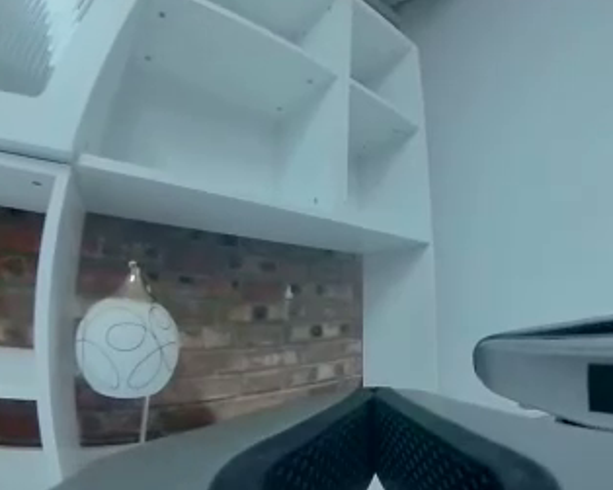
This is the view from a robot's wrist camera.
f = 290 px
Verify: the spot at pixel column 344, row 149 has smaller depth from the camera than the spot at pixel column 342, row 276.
yes
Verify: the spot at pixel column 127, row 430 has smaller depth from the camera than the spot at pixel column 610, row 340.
no
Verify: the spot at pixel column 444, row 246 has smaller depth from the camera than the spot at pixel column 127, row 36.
no
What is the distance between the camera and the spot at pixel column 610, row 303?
516 millimetres
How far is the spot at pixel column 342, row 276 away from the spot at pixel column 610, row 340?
829 millimetres
